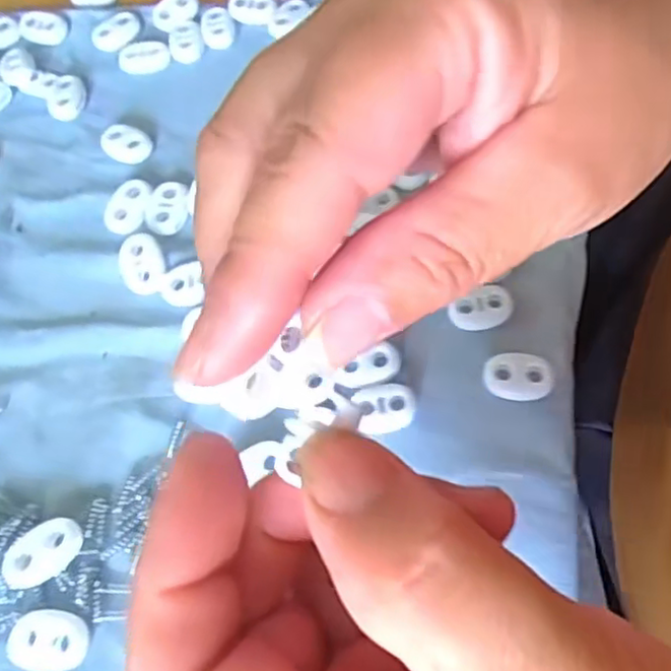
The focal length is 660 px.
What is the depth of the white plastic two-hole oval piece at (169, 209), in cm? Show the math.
Edge pixels: (166, 182), (166, 236)
Actual size ≈ 2.1 cm
Size in pixels = 236 - 182 = 54 px
Distance from the camera = focal length · actual size / size in pixels = 660 · 2.1 / 54 = 25.7 cm
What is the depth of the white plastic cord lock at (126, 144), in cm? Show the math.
Edge pixels: (100, 145), (153, 145)
Actual size ≈ 2.2 cm
Size in pixels = 153 - 100 = 53 px
Distance from the camera = focal length · actual size / size in pixels = 660 · 2.2 / 53 = 27.4 cm
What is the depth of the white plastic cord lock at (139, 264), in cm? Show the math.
Edge pixels: (141, 232), (141, 295)
Actual size ≈ 2.3 cm
Size in pixels = 295 - 232 = 63 px
Distance from the camera = focal length · actual size / size in pixels = 660 · 2.3 / 63 = 24.1 cm
